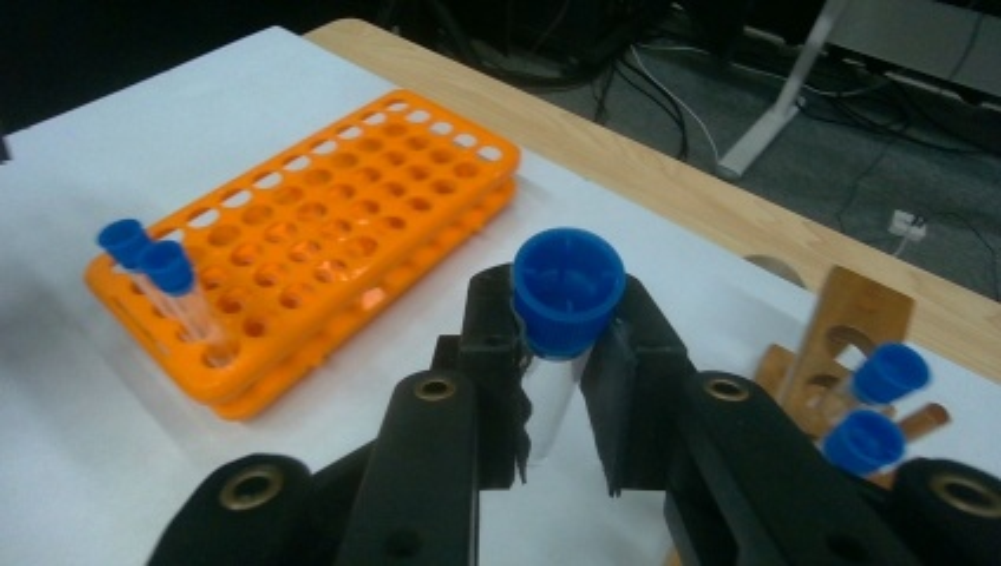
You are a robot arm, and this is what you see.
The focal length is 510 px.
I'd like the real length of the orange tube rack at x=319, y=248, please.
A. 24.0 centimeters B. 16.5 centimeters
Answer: A
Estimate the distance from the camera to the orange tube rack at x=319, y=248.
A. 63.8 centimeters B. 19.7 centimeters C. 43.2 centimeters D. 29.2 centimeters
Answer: D
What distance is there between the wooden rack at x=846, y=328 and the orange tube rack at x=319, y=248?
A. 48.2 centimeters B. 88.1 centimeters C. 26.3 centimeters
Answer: C
